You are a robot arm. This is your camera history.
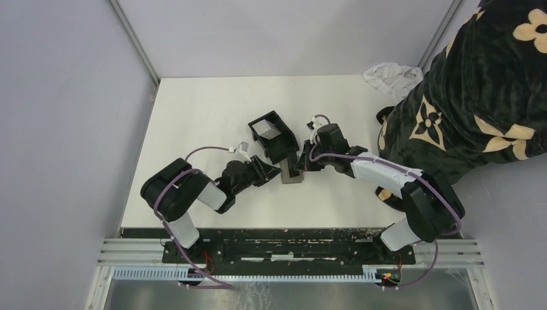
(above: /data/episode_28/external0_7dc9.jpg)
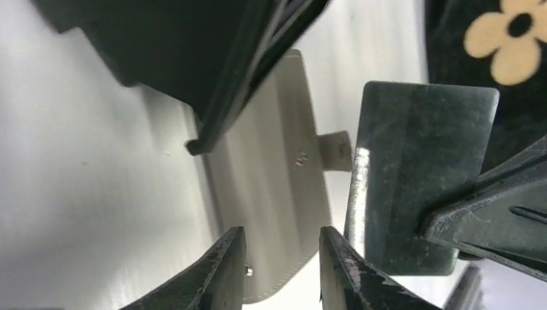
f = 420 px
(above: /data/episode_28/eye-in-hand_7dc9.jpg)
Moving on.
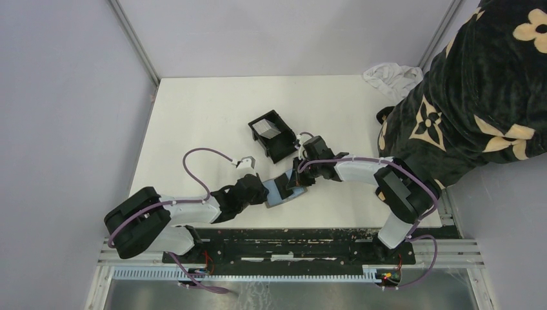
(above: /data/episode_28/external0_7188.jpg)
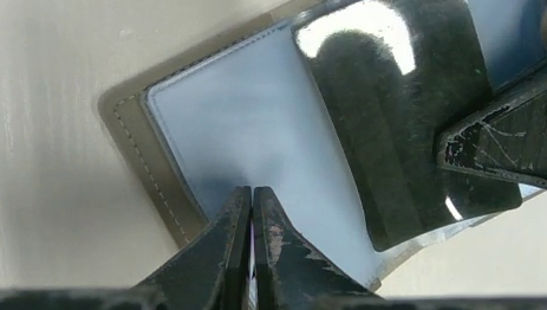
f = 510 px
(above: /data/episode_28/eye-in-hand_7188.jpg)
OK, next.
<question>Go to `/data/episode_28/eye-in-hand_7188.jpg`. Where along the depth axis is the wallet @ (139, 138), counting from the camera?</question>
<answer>Roughly 5.5 inches.</answer>
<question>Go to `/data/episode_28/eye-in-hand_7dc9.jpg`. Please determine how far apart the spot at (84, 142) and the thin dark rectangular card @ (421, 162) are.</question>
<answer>Around 4.8 inches.</answer>
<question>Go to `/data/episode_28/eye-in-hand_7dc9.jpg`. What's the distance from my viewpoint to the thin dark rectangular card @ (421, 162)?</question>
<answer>6.4 inches or so.</answer>
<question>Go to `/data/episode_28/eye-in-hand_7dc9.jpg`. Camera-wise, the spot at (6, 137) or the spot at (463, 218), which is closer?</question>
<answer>The spot at (6, 137) is closer to the camera.</answer>
